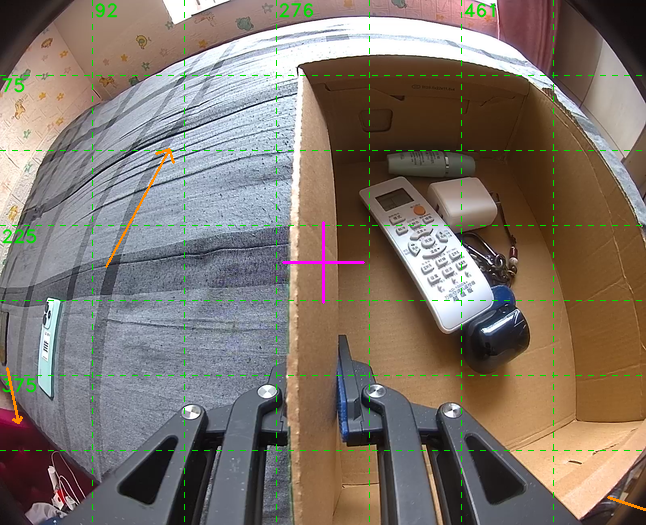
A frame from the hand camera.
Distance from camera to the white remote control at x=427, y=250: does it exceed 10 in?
No.

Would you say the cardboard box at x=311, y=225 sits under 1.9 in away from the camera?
No.

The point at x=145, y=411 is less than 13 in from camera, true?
Yes.

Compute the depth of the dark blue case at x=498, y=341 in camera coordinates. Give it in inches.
~4.6 in.

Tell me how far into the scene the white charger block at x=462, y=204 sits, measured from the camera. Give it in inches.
~6.4 in.

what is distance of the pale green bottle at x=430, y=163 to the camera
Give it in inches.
~7.5 in.

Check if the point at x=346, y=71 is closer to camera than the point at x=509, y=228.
Yes.

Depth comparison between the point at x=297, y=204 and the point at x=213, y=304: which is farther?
The point at x=213, y=304.

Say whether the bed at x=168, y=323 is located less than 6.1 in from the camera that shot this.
No.

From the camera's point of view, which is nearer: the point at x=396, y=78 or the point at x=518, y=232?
The point at x=396, y=78.

